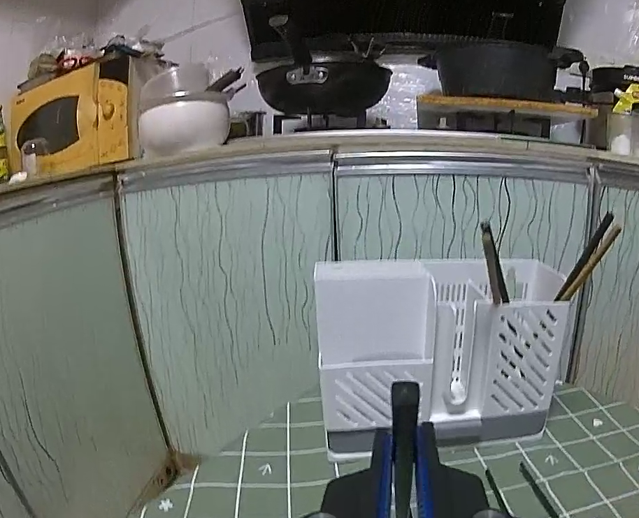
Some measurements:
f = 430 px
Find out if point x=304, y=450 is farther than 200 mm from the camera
yes
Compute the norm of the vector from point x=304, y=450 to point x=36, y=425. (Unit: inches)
~19.1 in
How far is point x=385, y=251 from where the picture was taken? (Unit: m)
~0.741 m
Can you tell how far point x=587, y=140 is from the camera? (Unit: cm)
~100.2 cm
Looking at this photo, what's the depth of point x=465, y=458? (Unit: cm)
~37.9 cm
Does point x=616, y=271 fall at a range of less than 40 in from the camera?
yes
